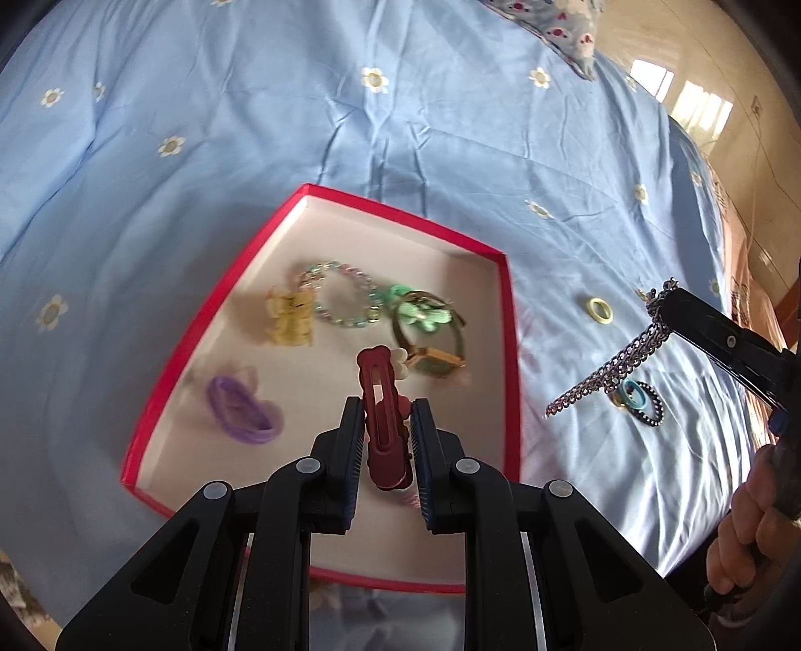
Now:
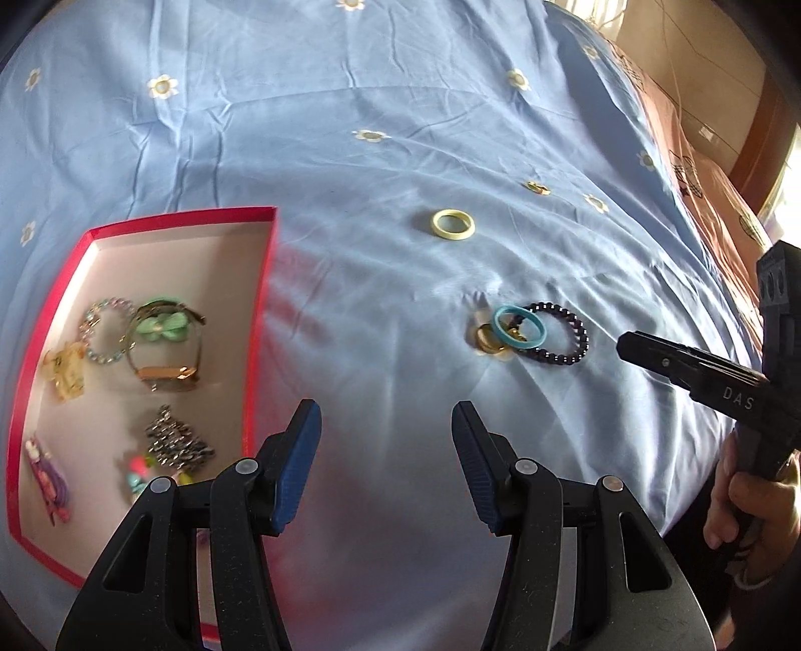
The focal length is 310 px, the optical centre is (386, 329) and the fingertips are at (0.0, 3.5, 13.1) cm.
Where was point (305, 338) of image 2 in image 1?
[526, 364]
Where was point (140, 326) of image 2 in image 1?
[402, 307]
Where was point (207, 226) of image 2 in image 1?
[439, 240]
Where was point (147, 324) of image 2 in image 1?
[409, 308]
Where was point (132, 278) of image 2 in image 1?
[352, 252]
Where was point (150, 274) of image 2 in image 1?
[373, 256]
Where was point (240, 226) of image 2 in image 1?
[469, 254]
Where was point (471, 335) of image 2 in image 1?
[609, 391]
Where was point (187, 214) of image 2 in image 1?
[421, 220]
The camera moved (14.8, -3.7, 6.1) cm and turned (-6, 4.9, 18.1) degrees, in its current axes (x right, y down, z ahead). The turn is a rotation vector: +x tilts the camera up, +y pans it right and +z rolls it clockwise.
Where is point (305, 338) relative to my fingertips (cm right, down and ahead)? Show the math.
Same point in image 1: (526, 364)
Lens distortion: too large to triangulate
Depth ≈ 19.1 cm
Right of the camera = (x − centre x) × depth / focal length = (305 − 386) × 19.1 / 310 = -5.0 cm
Down from the camera = (y − centre y) × depth / focal length = (338 − 329) × 19.1 / 310 = 0.6 cm
From the fingertips = (right, down, depth) − fingertips = (-5.0, 0.6, 19.1) − (0.0, 3.5, 13.1) = (-5.0, -2.9, 6.0) cm
Is that point where the fingertips would close? no
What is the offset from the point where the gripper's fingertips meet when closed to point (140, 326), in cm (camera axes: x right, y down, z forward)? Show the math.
Same point in image 1: (402, 307)
Lens distortion: too large to triangulate
Depth ≈ 16.0 cm
Right of the camera ≈ -16.5 cm
Down from the camera ≈ -0.2 cm
From the fingertips = (right, down, depth) − fingertips = (-16.5, -0.2, 16.0) − (0.0, 3.5, 13.1) = (-16.5, -3.7, 2.9) cm
Is that point where the fingertips would close? no
